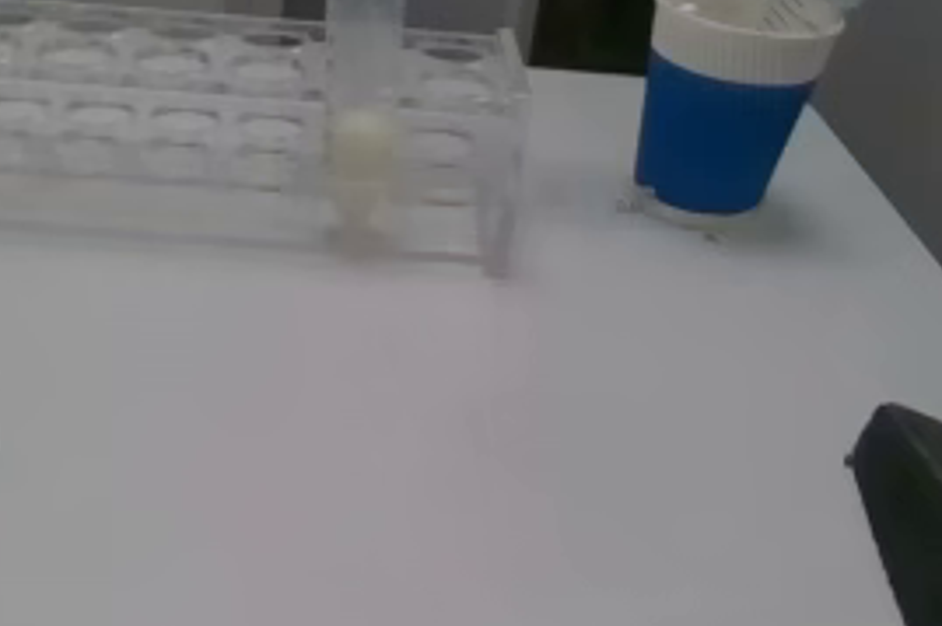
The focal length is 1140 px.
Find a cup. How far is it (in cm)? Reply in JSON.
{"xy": [737, 68], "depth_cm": 45.4}
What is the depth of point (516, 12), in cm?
116.7
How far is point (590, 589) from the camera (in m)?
0.323
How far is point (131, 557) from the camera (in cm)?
32.1
